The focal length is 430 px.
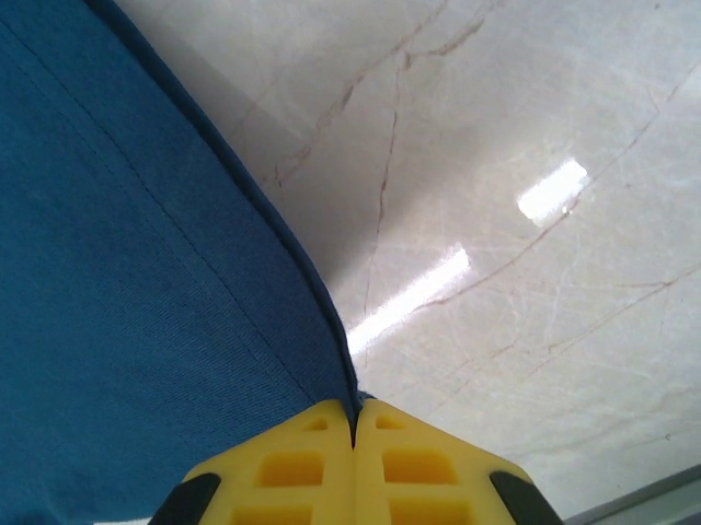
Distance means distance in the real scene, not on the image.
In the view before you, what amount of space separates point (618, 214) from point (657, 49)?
0.041m

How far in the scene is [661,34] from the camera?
0.100m

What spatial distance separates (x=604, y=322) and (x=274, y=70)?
0.123 m

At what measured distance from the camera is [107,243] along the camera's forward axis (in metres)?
0.134

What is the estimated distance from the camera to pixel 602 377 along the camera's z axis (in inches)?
5.66

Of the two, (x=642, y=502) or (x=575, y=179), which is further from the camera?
(x=642, y=502)

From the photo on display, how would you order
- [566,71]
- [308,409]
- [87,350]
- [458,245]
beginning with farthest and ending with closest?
[87,350] → [458,245] → [566,71] → [308,409]

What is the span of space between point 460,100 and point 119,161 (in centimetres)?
9.6

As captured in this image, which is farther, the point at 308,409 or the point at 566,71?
the point at 566,71

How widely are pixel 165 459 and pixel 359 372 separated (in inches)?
3.63

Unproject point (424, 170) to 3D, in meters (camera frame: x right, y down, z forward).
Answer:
(0.022, -0.026, 0.119)

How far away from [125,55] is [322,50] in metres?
0.051

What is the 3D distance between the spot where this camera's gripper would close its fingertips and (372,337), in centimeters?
5.3

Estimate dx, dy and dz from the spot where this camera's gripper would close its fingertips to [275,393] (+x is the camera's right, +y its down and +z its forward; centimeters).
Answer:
(-2.5, 0.9, 5.5)

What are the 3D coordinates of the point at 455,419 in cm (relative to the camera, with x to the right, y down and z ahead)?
(4.0, 5.7, 15.7)

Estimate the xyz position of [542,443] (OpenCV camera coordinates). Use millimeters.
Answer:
(73, 67, 159)

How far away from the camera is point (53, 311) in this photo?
0.488ft

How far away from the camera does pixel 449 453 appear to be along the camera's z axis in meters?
0.068

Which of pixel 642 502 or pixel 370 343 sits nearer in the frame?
pixel 370 343

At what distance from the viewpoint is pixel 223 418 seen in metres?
0.158

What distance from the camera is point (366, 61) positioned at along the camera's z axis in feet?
0.355

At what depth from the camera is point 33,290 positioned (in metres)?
0.146

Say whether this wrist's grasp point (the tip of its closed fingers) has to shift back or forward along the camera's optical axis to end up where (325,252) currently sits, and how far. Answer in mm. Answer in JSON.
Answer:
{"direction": "forward", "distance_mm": 39}

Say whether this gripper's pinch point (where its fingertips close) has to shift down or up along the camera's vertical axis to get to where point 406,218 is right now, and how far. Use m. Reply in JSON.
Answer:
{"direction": "up", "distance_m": 0.048}

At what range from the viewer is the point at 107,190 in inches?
4.98

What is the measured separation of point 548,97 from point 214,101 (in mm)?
87

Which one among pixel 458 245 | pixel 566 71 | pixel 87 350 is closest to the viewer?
pixel 566 71
